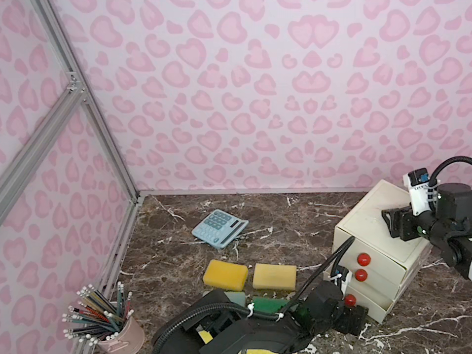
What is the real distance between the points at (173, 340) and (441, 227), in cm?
51.7
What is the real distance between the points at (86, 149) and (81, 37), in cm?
28.1
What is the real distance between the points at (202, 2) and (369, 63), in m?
0.430
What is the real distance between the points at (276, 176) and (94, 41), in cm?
61.9
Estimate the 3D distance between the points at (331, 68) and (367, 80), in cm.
10.8
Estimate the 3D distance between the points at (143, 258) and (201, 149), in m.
0.372
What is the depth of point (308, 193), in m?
1.242
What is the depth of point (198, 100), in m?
1.026
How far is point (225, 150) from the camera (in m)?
1.149
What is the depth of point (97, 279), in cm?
107.8
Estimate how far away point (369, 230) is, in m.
0.848
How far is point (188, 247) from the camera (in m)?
1.097
